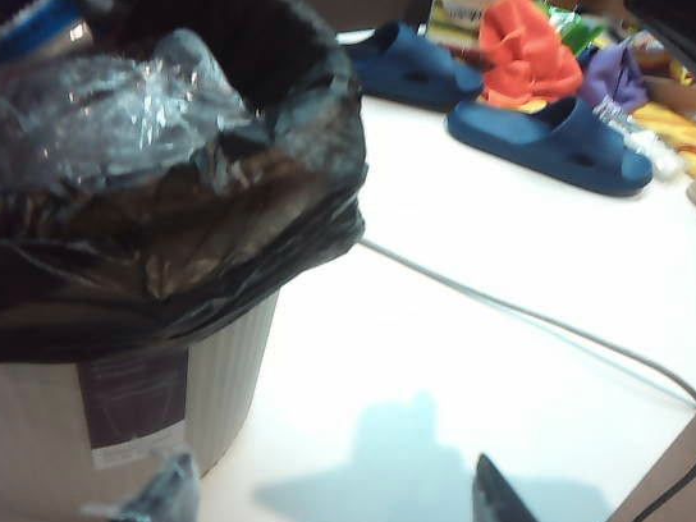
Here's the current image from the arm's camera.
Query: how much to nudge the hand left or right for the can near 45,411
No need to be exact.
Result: The lateral move that lines the hand up with the can near 45,411 is 13 centimetres left.
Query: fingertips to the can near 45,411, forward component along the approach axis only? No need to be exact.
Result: The axial distance from the jaws to the can near 45,411 is 11 centimetres.
